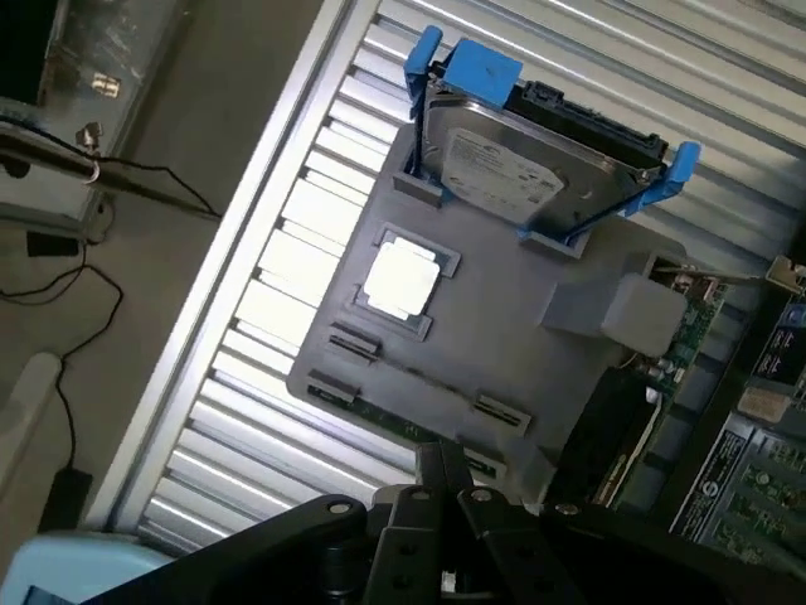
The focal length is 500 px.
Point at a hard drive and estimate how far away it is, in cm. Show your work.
Pixel: (518, 170)
Edge pixels: (425, 105), (626, 198)
Size in the image = √((626 - 425)² + (198 - 105)²) = 221 px
True size ≈ 9.7 cm
Distance = focal length · true size / size in the image = 500 · 9.7 / 221 = 21.9 cm
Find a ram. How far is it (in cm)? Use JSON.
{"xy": [377, 414], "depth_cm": 33.3}
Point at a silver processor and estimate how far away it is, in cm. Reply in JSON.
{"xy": [403, 277], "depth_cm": 32.9}
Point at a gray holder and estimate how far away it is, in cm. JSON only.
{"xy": [505, 347], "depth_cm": 34.0}
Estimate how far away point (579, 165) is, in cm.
20.2
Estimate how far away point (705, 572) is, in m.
0.08
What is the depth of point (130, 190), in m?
0.50
